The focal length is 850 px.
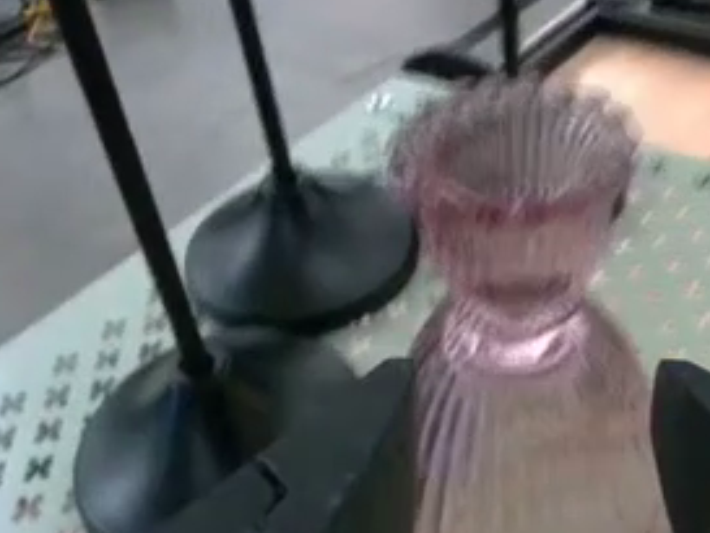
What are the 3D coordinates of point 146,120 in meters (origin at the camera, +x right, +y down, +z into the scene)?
(-0.547, -0.392, 2.336)

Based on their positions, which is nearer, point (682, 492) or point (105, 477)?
point (682, 492)

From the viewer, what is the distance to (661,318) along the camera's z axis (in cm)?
20.1

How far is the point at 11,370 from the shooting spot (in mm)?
231

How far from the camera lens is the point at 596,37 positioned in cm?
58.6

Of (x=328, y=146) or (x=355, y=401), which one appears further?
(x=328, y=146)

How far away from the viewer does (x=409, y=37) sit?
8.065ft

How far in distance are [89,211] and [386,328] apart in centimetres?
195.9

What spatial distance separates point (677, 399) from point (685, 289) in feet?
0.41

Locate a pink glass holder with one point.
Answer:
[521, 383]

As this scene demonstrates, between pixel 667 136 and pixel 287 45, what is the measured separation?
85.40 inches

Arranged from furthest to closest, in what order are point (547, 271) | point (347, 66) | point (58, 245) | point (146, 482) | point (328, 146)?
point (347, 66) → point (58, 245) → point (328, 146) → point (146, 482) → point (547, 271)

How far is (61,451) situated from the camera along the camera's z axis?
0.674 ft

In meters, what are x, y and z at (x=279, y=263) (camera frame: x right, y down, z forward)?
(-0.019, -0.001, 0.227)

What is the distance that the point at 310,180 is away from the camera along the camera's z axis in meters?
0.25

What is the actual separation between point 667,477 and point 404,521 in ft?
0.10

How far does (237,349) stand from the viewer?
20.3 centimetres

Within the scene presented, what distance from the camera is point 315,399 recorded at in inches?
7.68
